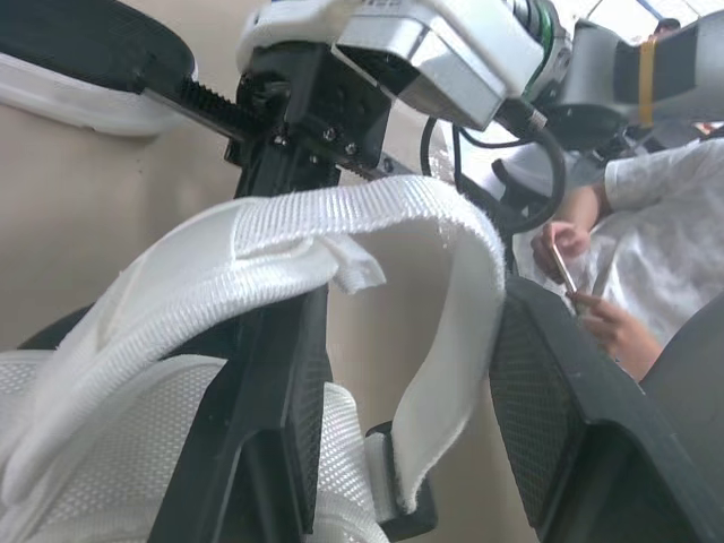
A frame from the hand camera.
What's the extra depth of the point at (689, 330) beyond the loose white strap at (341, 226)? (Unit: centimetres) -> Roughly 16.0 centimeters.
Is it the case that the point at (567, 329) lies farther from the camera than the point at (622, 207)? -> no
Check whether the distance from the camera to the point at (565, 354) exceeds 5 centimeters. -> yes
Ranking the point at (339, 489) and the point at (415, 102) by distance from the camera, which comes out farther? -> I'd go with the point at (415, 102).
